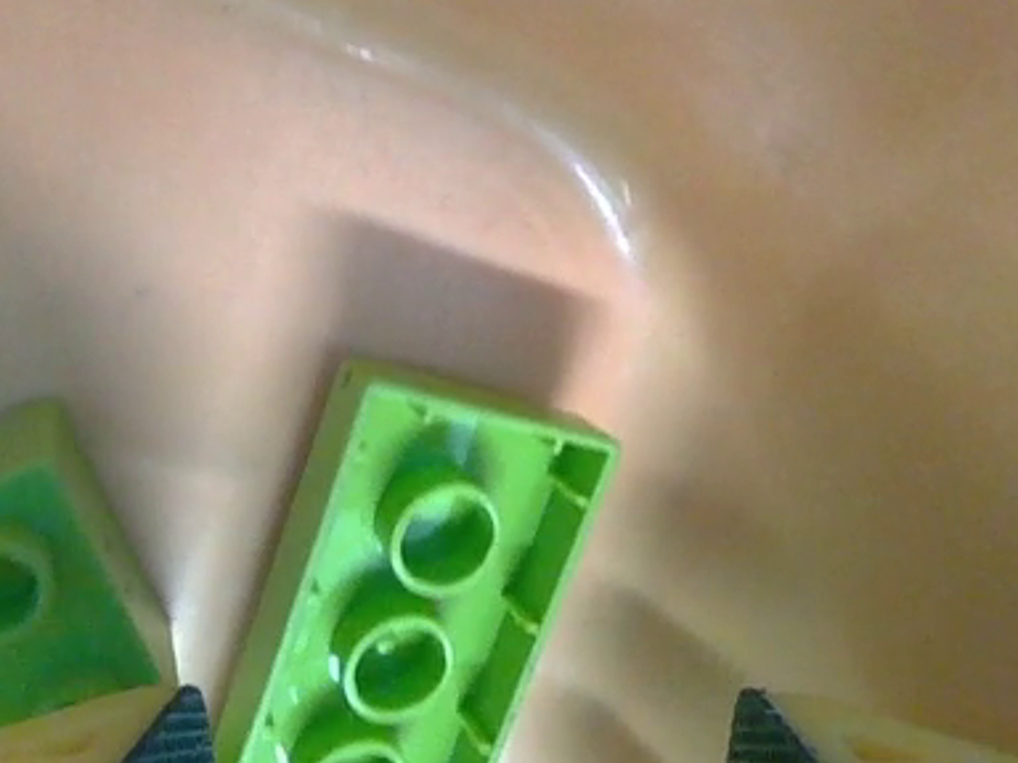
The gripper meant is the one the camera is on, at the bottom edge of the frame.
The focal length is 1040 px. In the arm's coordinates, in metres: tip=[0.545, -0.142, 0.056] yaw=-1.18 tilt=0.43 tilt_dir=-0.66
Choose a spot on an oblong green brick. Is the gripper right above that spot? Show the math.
Oblong green brick: pixel (404, 631)
Spot straight below the gripper: (391, 621)
Gap right in the image ~ 0.002 m
Gap up in the image ~ -0.003 m
Image right, in the arm's axes = (cos(yaw), sin(yaw)) = (cos(-1.18), sin(-1.18)) = (0.381, -0.925)
Image up, in the arm's axes = (-sin(yaw), cos(yaw)) = (0.925, 0.381)
Move = gap right * image right + gap up * image up = 0.002 * (0.381, -0.925) + (-0.003) * (0.925, 0.381) = (-0.002, -0.003) m
New position = tip + move = (0.545, -0.142) + (-0.002, -0.003) = (0.543, -0.145) m
Distance to move = sqrt((-0.002)**2 + (-0.003)**2) = 0.004 m
Lined up (within 0.02 m)? 0.004 < 0.02, so yes
